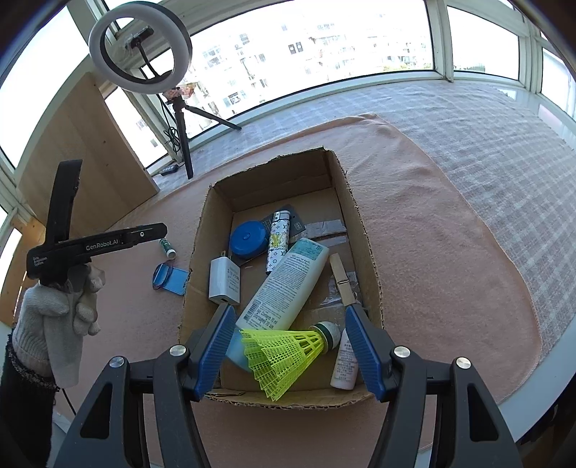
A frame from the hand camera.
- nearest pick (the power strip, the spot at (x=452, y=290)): not in the image
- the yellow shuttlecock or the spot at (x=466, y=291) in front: the yellow shuttlecock
